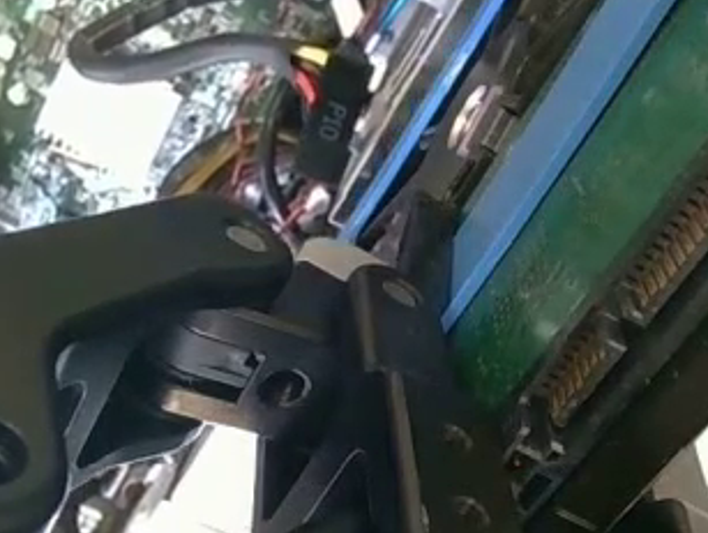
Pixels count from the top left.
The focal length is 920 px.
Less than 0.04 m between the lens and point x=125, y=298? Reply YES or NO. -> NO
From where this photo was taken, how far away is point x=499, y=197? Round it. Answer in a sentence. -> Looking through the camera, point x=499, y=197 is about 0.13 m away.
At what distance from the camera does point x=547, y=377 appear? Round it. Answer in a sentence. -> The estimated depth of point x=547, y=377 from the camera is 0.11 m.
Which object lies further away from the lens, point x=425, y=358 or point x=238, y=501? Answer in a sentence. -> Of point x=425, y=358 and point x=238, y=501, the more remote from the camera is point x=238, y=501.
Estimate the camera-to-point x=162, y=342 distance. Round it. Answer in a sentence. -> Measured from the camera, point x=162, y=342 is 0.10 m away.
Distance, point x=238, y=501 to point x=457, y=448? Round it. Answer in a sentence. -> Between point x=238, y=501 and point x=457, y=448, the distance is 0.20 m.
